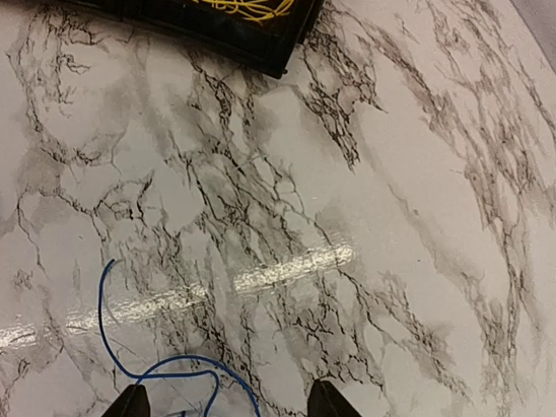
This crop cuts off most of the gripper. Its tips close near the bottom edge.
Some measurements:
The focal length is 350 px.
* **pre-approach gripper alignment for the black tray at (x=261, y=47) (centimeters; count right and up as positive):** (+2.1, +10.0)
